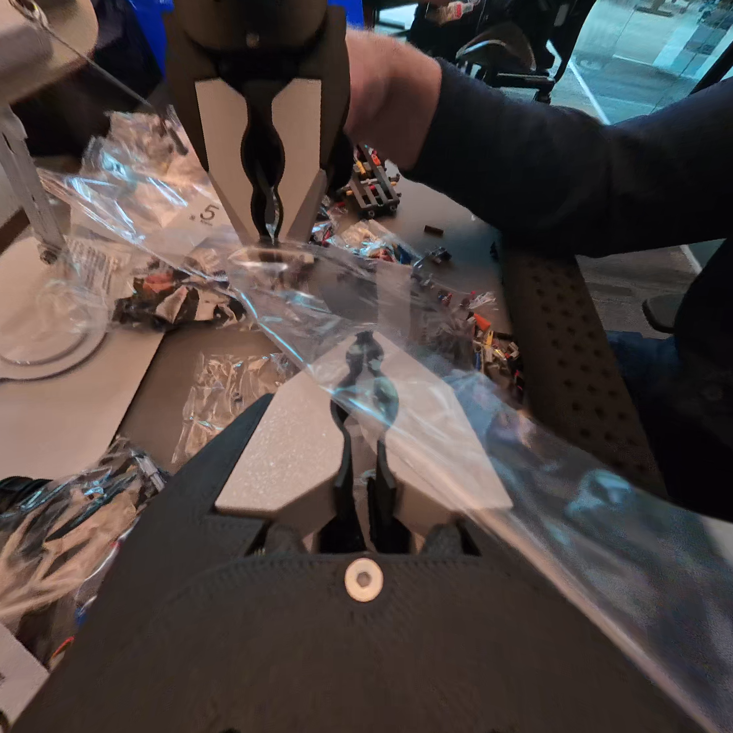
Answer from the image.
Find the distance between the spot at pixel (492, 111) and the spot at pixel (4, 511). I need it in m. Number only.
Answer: 0.441
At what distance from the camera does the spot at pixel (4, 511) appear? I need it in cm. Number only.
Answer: 17.4
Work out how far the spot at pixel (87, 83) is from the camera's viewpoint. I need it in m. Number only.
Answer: 0.364
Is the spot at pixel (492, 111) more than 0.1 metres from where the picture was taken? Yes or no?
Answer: yes
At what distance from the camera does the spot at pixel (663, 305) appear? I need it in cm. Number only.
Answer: 51.2
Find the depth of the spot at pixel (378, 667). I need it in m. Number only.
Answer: 0.041
